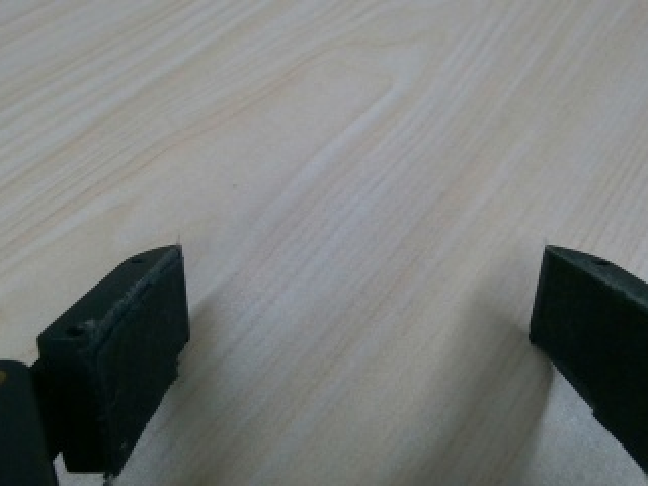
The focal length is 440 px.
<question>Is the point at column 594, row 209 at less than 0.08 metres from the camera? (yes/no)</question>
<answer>No</answer>
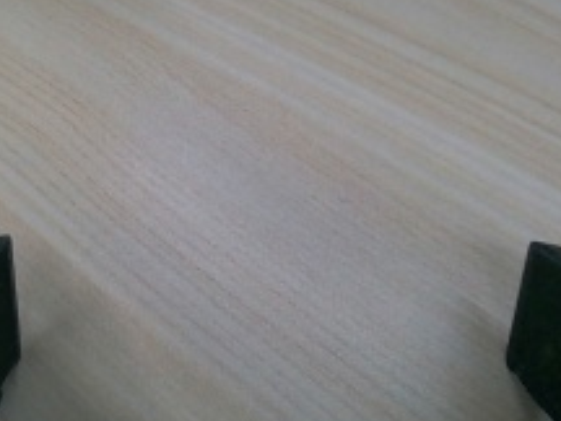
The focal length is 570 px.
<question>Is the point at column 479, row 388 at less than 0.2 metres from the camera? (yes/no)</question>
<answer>Yes</answer>
